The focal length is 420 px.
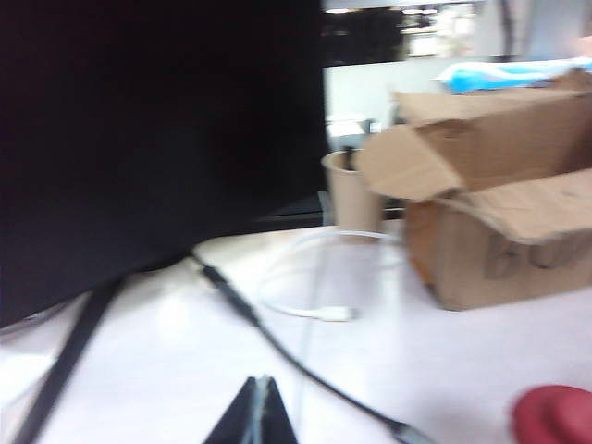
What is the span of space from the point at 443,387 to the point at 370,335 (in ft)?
0.233

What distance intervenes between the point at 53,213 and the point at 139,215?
6.4cm

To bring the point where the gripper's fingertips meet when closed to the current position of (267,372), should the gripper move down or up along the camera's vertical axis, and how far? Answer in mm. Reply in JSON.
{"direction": "down", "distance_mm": 76}

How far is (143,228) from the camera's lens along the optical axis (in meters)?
0.362

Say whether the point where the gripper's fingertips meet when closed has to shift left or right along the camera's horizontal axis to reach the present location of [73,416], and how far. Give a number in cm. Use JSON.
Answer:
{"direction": "left", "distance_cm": 15.3}

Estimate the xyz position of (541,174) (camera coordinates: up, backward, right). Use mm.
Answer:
(48, -418, 235)

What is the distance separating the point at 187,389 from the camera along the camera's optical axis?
31.2 cm

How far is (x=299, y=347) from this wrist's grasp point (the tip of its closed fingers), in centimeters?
25.6

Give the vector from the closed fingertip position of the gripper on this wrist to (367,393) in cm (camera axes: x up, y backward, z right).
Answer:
(-8.2, -20.2, 5.4)

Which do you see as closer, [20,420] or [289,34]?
[20,420]

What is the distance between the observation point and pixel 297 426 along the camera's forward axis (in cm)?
27.8

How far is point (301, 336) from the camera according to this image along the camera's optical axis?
0.354 meters

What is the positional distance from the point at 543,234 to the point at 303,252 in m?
0.269

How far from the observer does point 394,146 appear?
0.343 m

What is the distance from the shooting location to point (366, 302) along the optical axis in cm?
38.8

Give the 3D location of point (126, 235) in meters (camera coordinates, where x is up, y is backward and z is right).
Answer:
(-0.010, -0.354, -0.149)

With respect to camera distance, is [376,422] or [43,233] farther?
[43,233]

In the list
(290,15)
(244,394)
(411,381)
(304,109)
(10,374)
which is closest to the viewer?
(244,394)

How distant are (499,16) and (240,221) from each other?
0.678 metres

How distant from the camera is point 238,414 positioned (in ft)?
0.271

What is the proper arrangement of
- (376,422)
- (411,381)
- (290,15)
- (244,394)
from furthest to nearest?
(290,15) → (411,381) → (376,422) → (244,394)

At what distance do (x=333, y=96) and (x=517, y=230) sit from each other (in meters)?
0.462

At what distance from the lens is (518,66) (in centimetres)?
50.8

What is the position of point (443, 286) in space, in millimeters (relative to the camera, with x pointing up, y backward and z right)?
(-54, -358, 119)

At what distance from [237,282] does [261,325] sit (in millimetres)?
77

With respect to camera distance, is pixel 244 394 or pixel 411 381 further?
pixel 411 381

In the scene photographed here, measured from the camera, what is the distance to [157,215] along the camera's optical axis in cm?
36.5
